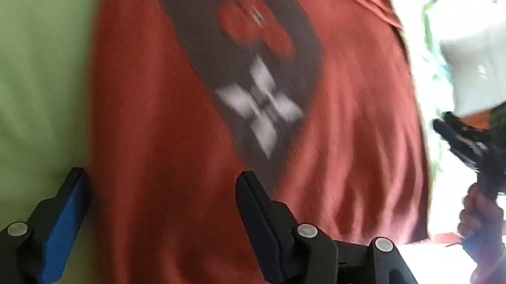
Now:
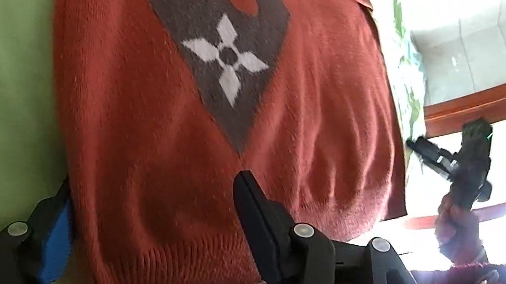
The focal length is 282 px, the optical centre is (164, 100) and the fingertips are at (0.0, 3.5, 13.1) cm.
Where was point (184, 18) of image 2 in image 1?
[220, 67]
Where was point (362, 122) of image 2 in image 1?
[389, 151]
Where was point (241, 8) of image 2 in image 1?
[276, 49]
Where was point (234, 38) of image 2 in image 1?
[269, 82]
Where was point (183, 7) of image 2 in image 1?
[219, 55]
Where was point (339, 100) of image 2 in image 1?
[368, 132]
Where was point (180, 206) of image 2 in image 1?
[211, 252]
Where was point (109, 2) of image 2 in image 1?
[146, 57]
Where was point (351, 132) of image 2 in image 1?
[379, 163]
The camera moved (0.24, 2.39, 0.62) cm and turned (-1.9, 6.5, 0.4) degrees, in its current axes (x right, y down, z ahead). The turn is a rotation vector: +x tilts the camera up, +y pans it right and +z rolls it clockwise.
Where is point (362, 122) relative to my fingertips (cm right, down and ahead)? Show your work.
Match in image 1: (389, 151)
Lens distortion: too large to triangulate
Depth ~ 26.9 cm
Right of the camera ~ 23.1 cm
Down from the camera ~ 2.6 cm
From the fingertips = (right, down, depth) - fingertips = (23.1, 2.6, 26.9) - (0.0, 3.5, 13.1) = (23.1, -0.9, 13.8) cm
Is that point where the fingertips would close? no
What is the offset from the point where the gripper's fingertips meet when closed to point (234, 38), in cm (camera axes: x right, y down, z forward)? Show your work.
Match in image 1: (269, 82)
Lens distortion: small
Without the rotation = (269, 82) rotated by (1.9, -6.5, -0.4) degrees = (234, 73)
Disparity in y = 73 - 38 = 35 px
Pixels from centre = 73 - 100 = -27 px
Depth = (focal length * move down - pixels from centre * move ahead) / disparity = (282 * 2.39 - (-27) * 0.62) / 35 = (673.98 - (-16.74)) / 35 = 690.72 / 35 = 19.7 cm
Right of the camera ~ 5.1 cm
Down from the camera ~ -4.5 cm
From the fingertips = (right, down, depth) - fingertips = (5.1, -4.5, 19.7) - (0.0, 3.5, 13.1) = (5.1, -8.0, 6.6) cm
Is that point where the fingertips would close? no
